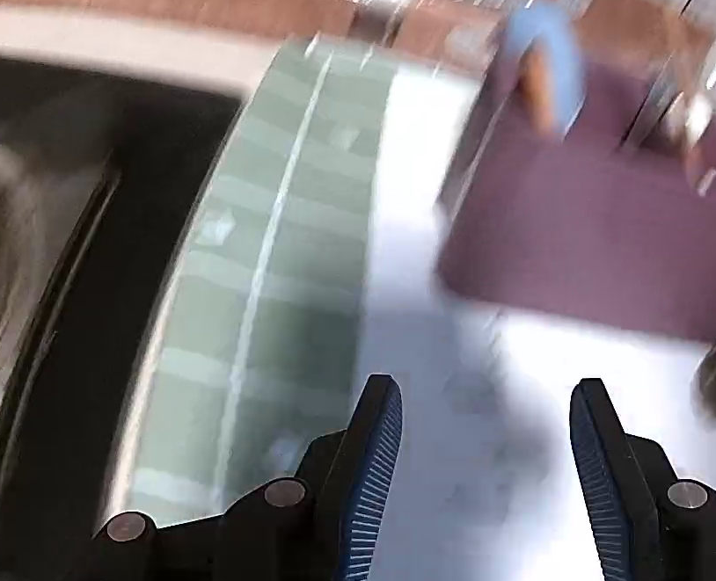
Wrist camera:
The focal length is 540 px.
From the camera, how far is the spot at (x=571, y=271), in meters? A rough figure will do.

0.23

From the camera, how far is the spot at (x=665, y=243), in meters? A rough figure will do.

0.20

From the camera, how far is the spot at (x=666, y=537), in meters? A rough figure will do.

0.06

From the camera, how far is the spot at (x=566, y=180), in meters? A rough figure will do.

0.19

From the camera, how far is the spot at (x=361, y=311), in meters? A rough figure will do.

0.24

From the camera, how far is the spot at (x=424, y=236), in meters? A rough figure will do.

0.28

